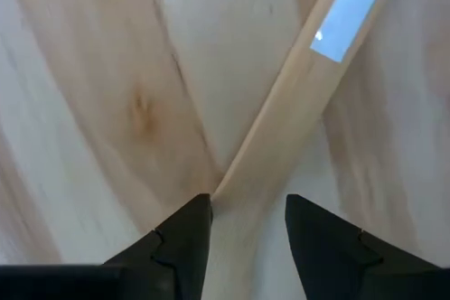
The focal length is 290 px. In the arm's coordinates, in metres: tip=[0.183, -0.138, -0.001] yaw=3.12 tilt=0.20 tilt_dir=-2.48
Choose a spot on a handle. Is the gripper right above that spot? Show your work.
Handle: pixel (283, 143)
Spot straight below the gripper: (248, 204)
Gap right in the picture ≈ 0.012 m
Gap up in the picture ≈ 0.023 m
Picture right, in the arm's axes = (cos(yaw), sin(yaw)) = (cos(3.12), sin(3.12)) = (-1.000, 0.022)
Picture up, in the arm's axes = (-sin(yaw), cos(yaw)) = (-0.022, -1.000)
Move = gap right · picture right + gap up · picture up = 0.012 · (-1.000, 0.022) + 0.023 · (-0.022, -1.000) = (-0.013, -0.023) m
Target = tip + move = (0.183, -0.138) + (-0.013, -0.023) = (0.170, -0.161) m
Length of the move = √((-0.013)² + (-0.023)²) = 0.026 m
Lined up (within 0.02 m)? 0.026 ≥ 0.02, so no
